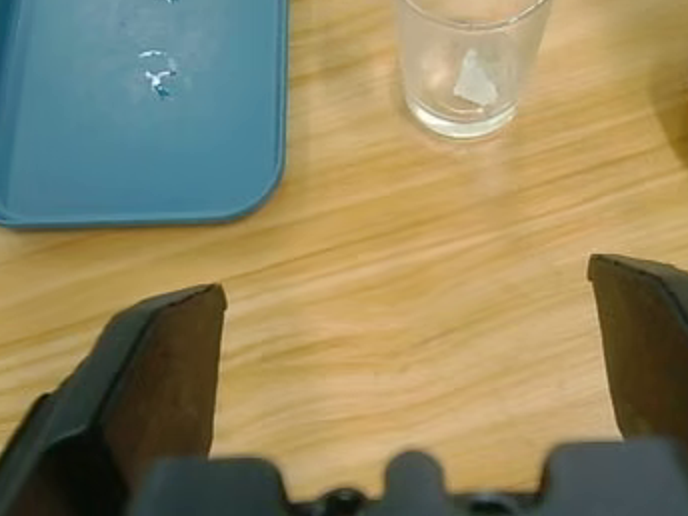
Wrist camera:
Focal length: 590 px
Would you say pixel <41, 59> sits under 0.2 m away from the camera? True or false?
False.
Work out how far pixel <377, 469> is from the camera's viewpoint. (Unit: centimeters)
26.5 cm.
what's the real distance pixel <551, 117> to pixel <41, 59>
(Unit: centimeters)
28.5 cm.
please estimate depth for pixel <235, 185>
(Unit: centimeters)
32.3 cm.
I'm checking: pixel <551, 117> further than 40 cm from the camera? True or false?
False.
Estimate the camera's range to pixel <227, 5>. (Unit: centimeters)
36.3 cm.
